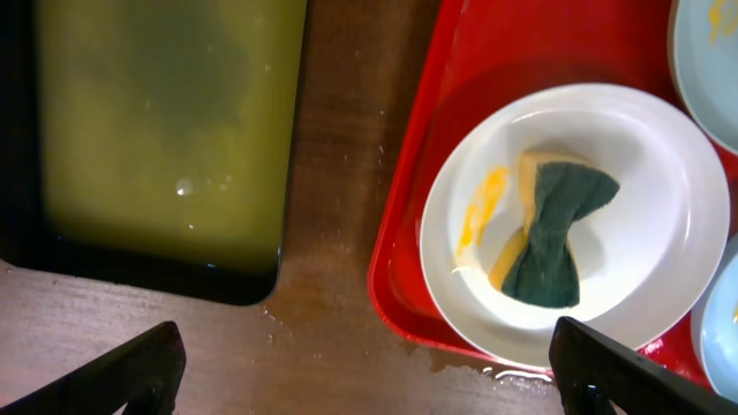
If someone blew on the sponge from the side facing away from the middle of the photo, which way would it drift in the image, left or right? Left
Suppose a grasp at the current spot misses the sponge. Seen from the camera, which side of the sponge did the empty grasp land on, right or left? Left
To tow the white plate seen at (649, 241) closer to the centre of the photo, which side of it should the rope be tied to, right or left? Left
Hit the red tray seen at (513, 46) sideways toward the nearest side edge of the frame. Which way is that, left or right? Right
